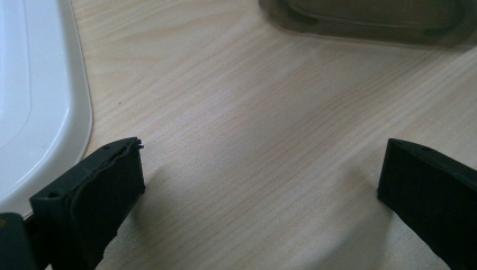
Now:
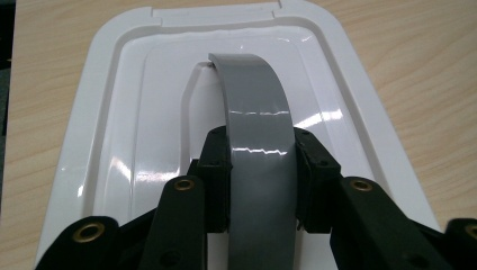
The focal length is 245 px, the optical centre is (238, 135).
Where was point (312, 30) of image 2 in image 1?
out of view
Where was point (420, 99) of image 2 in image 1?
out of view
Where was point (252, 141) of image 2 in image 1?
out of view
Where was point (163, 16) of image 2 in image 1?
out of view
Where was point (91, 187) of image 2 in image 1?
out of view
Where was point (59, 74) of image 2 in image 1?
out of view
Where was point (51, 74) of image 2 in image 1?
out of view
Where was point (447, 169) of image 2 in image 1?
[115, 16]
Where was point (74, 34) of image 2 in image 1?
out of view
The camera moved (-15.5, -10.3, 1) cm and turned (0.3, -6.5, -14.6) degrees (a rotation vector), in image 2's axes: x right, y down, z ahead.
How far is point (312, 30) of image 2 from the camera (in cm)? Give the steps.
Match in image 1: out of view, so can't triangulate
Estimated depth: about 18.2 cm
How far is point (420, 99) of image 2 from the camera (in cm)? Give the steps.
Match in image 1: out of view, so can't triangulate
Estimated depth: about 16.0 cm
